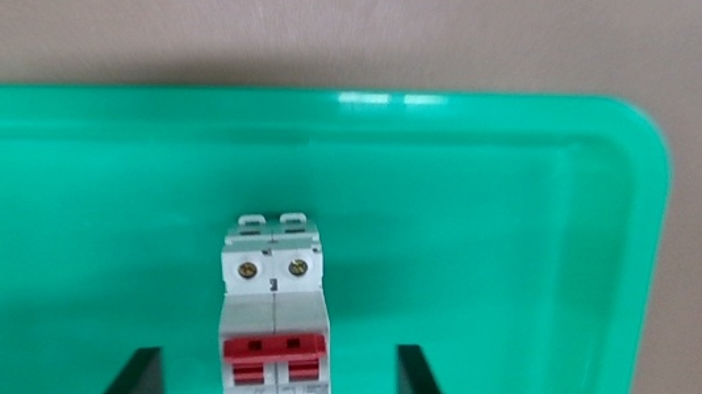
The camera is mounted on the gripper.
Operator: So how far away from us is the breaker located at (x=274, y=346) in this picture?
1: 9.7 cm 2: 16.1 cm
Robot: 2: 16.1 cm
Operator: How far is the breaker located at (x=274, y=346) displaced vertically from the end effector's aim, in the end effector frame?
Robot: up: 0.7 cm
